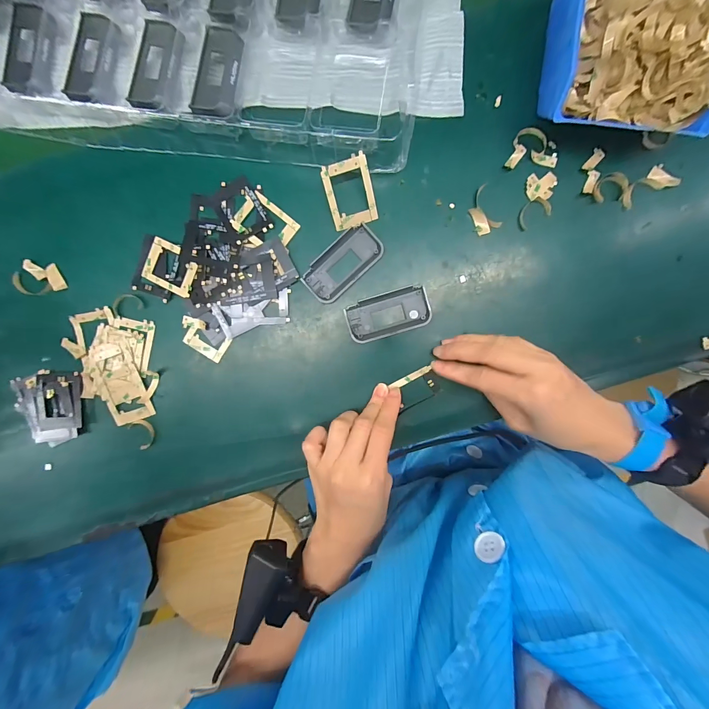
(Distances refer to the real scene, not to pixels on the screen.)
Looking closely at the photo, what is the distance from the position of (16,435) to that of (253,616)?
11.95 inches

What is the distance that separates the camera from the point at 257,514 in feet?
2.062

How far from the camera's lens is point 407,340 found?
0.314 meters

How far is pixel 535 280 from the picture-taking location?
0.305m

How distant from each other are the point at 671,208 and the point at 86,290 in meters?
0.544

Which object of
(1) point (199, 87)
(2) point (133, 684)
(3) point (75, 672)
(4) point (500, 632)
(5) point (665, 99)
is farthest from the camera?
(2) point (133, 684)

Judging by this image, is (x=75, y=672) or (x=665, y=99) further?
(x=75, y=672)

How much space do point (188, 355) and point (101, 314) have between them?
8.9 cm

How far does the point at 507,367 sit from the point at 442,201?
159mm

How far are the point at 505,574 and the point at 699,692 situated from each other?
8.0 centimetres

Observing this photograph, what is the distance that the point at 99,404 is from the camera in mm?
324

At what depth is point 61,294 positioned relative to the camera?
12.46 inches

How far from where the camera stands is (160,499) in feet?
1.087

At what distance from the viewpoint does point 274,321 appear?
1.025 feet

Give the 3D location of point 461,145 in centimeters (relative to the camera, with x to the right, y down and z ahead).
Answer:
(9.6, -18.8, 30.0)

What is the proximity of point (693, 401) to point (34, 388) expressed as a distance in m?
0.559

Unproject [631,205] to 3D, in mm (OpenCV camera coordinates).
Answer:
(248, -134, 299)

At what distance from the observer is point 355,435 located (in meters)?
0.279

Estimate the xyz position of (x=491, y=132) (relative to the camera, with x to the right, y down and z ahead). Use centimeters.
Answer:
(12.3, -19.9, 29.9)

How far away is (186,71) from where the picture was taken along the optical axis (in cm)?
29.7

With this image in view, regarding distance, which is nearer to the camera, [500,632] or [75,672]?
[500,632]

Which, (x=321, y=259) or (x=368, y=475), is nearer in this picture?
(x=368, y=475)

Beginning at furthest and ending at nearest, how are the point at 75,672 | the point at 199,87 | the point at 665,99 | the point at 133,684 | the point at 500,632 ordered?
the point at 133,684
the point at 75,672
the point at 199,87
the point at 665,99
the point at 500,632
